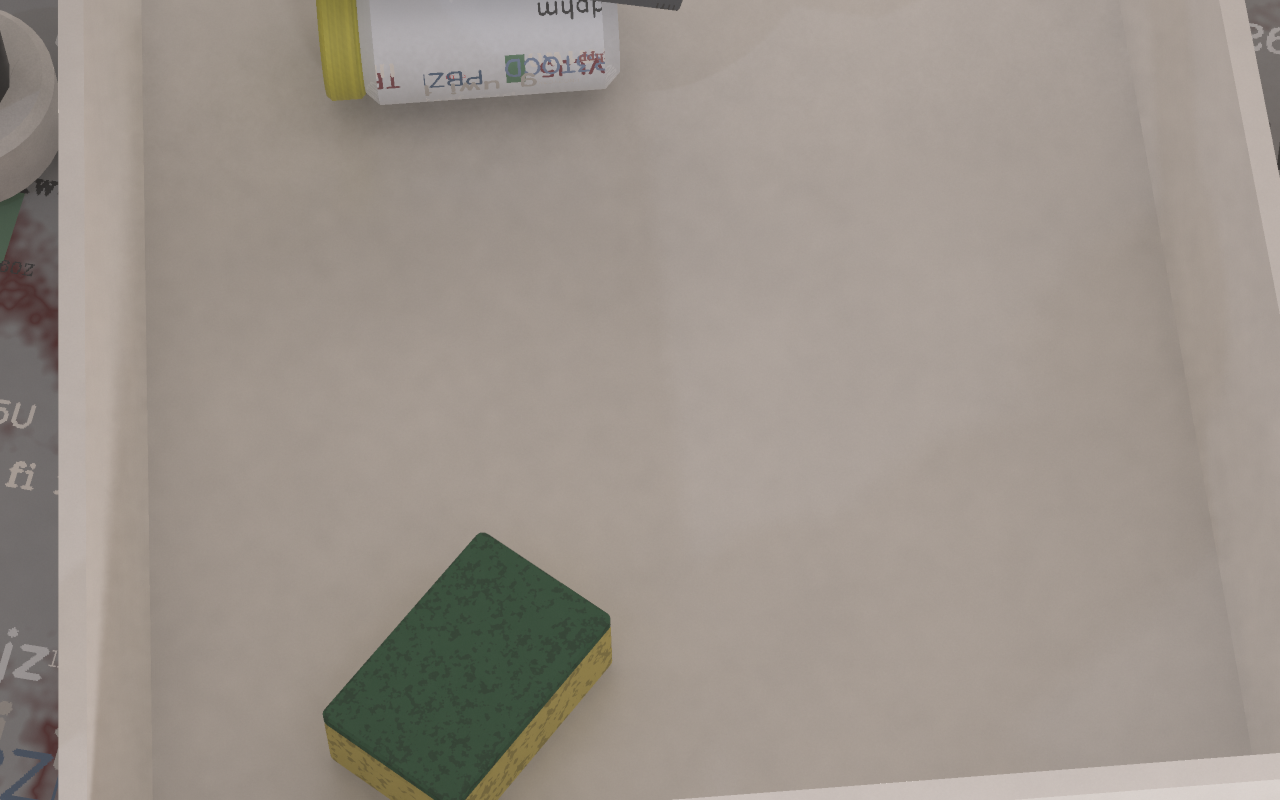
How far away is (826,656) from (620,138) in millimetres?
234

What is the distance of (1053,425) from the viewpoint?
4.548 feet

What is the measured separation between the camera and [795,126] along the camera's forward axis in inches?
57.28

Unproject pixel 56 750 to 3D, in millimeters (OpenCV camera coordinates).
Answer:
(-205, 123, 1328)

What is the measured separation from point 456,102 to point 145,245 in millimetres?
133

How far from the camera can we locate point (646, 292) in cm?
141.7

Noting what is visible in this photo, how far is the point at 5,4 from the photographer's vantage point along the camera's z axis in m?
1.493

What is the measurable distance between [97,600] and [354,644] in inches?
6.54

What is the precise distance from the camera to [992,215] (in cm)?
143.3

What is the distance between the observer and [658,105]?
1461 millimetres

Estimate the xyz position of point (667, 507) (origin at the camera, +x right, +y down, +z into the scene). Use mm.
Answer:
(10, 39, 1371)

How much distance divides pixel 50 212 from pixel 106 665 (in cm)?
28.8

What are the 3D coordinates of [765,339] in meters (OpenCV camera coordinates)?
(0.047, -0.023, 1.406)

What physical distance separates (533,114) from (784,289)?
12.5 centimetres

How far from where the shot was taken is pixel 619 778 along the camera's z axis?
1316 millimetres

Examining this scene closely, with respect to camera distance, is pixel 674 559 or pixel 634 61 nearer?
pixel 674 559

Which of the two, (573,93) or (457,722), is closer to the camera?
(457,722)

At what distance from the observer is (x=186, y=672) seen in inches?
52.73

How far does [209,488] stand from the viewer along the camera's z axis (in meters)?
1.377

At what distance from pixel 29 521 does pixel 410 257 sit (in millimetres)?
175
